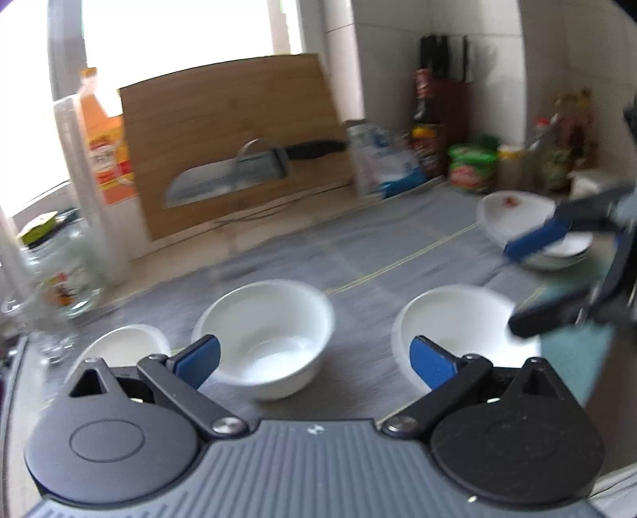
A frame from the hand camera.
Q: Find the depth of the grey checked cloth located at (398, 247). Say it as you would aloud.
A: Four hundred millimetres.
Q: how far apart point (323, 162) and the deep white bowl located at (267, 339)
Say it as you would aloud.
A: Three hundred twenty-one millimetres.
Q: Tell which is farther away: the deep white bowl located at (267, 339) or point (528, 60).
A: Point (528, 60).
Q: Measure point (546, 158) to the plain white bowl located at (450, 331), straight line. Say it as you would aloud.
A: Four hundred seventy-seven millimetres.
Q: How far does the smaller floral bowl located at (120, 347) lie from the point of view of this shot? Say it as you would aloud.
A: Two hundred thirty-one millimetres.
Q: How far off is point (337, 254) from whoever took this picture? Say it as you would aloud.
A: Four hundred two millimetres.
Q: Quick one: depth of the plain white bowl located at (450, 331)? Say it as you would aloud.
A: Two hundred forty-five millimetres.
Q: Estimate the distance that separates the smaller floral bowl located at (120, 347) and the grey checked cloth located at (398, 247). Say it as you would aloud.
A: Three hundred sixty-four millimetres.
